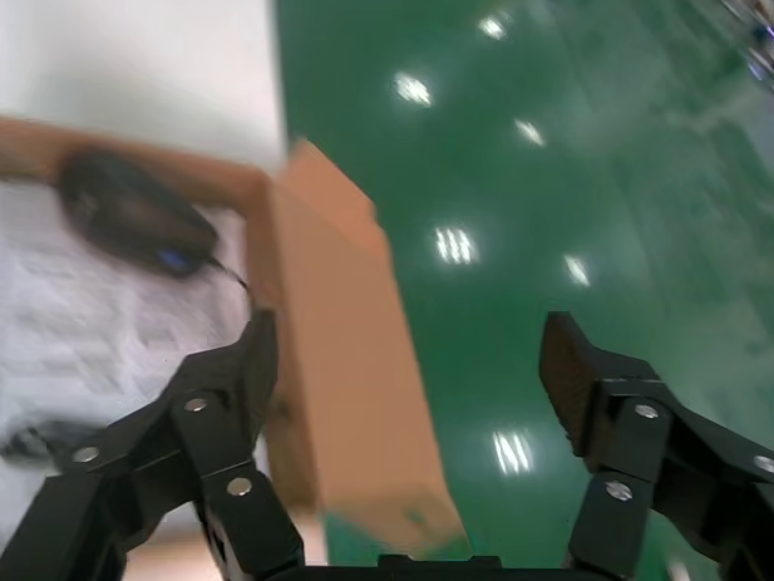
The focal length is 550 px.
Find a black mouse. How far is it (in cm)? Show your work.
Location: (132, 216)
Opposite edges: (110, 253), (160, 182)
Size in the image = √((160 - 110)² + (253 - 182)²) = 87 px
True size ≈ 5.4 cm
Depth = focal length · true size / size in the image = 550 · 5.4 / 87 = 34.1 cm
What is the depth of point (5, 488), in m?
0.27
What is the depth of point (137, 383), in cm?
31.7
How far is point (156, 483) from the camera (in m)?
0.10
